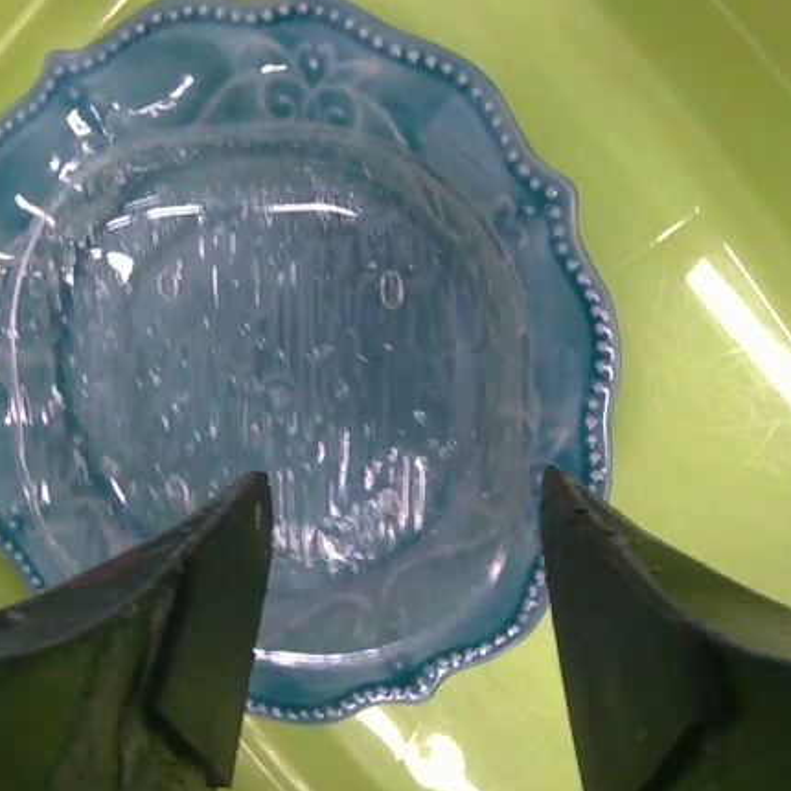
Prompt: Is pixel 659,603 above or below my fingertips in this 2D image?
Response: below

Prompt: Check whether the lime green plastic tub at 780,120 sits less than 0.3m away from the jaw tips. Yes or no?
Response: yes

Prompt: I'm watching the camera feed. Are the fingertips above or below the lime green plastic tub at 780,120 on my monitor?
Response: below

